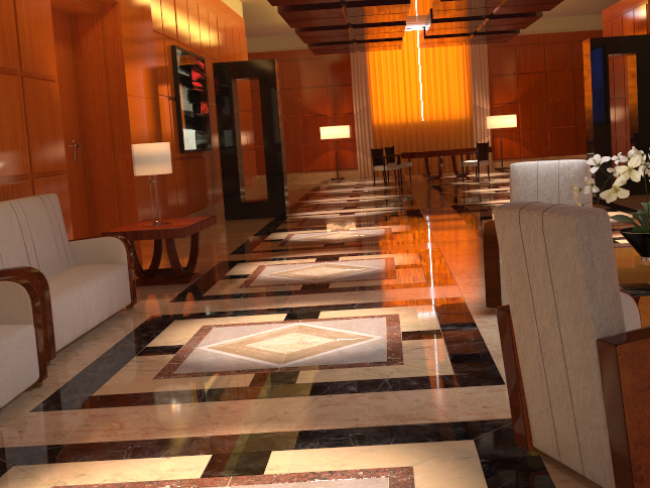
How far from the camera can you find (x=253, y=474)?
132 inches

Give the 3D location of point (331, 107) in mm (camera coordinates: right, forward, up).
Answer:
(179, 25529, 3913)

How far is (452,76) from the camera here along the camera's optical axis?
25.1m

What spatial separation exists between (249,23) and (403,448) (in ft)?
66.1

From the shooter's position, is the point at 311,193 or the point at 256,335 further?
the point at 311,193

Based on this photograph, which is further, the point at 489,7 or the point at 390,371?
the point at 489,7

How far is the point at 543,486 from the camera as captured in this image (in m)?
3.02

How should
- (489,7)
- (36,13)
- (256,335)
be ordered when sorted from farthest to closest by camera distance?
(489,7)
(36,13)
(256,335)

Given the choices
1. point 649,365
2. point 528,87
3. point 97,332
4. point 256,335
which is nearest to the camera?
point 649,365

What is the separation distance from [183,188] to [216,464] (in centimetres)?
916

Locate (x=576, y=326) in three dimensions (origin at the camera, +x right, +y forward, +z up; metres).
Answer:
(0.78, 2.75, -0.26)

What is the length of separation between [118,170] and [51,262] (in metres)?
3.18

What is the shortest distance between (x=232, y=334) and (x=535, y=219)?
331 centimetres

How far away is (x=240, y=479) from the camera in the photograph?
3.31m

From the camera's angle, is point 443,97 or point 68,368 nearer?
point 68,368

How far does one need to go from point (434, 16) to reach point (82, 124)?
861 centimetres

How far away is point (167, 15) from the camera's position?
12010mm

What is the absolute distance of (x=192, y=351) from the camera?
5428mm

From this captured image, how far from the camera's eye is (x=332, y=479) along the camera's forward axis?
10.6ft

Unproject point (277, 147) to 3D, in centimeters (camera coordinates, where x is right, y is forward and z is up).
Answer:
(-75, 1418, 153)

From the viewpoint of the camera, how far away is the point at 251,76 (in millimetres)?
14067

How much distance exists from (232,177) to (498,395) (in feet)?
34.8

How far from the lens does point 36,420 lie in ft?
13.9
